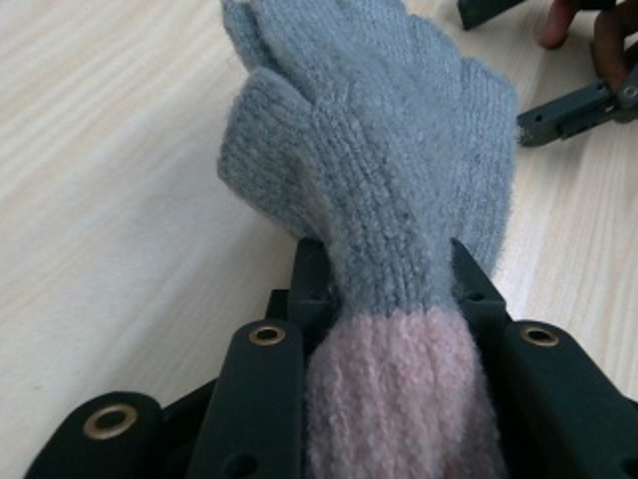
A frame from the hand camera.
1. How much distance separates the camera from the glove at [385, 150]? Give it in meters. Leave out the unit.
0.09
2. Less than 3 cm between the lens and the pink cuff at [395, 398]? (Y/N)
N.
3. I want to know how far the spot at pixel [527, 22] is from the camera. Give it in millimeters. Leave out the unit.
260
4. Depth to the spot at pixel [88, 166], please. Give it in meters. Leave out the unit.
0.16
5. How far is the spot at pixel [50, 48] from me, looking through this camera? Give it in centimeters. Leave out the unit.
18
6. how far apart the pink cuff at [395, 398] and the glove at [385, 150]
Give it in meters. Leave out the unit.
0.05
